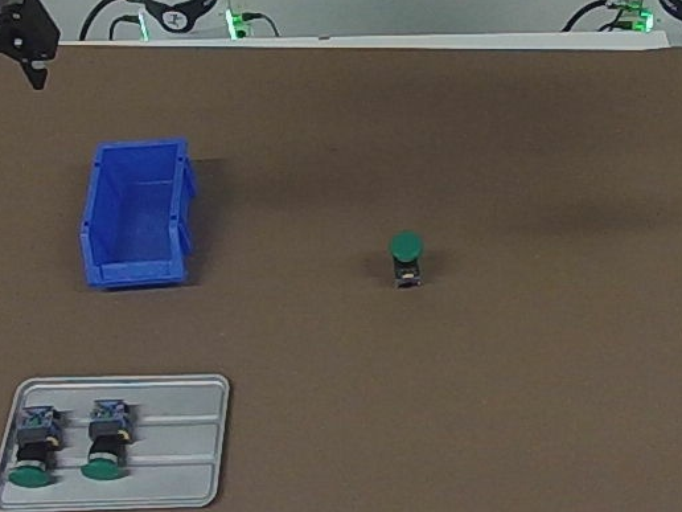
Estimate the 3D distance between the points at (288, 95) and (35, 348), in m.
0.476
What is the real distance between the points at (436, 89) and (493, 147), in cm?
13.7
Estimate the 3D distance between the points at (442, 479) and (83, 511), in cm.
37.2
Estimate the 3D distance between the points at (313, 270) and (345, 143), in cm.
20.8
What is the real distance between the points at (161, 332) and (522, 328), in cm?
42.9
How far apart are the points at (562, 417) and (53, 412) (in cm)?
55.9
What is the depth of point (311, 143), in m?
1.136
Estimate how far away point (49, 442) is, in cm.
86.7
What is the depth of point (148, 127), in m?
1.143
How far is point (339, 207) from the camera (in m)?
1.073
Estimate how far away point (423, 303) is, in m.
0.992
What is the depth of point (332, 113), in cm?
116.8
